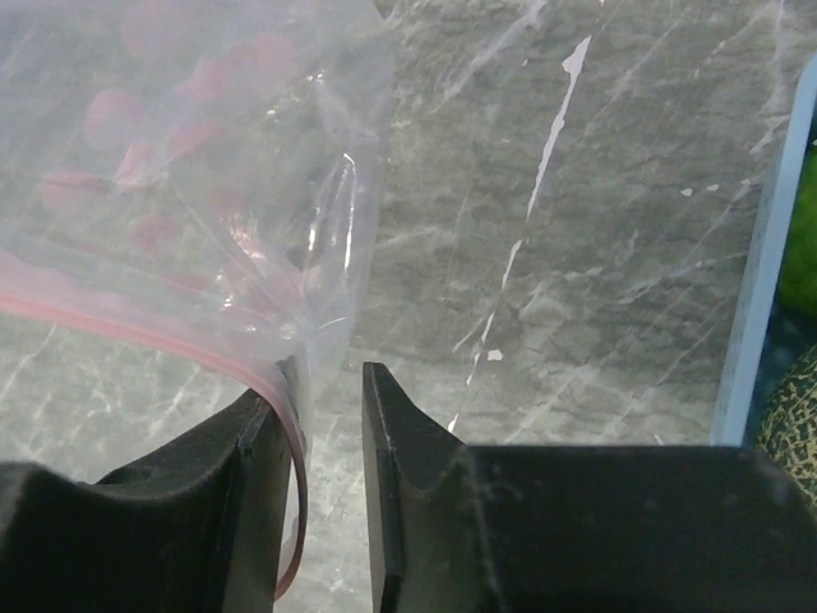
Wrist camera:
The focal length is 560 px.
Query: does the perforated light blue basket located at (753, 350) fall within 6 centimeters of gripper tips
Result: no
